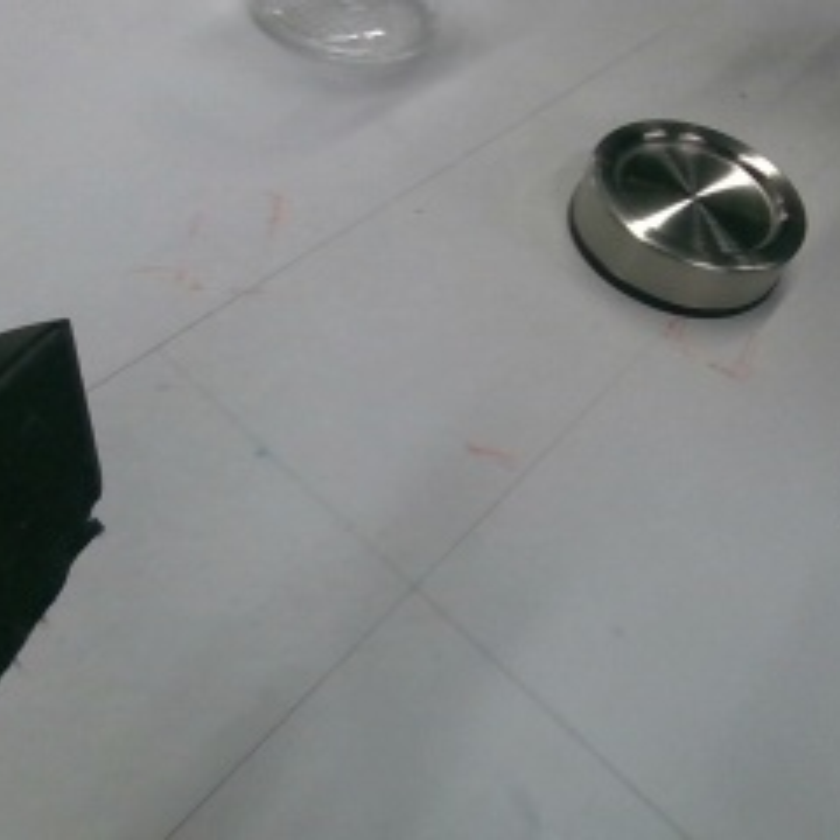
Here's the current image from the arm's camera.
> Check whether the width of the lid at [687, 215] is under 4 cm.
No.
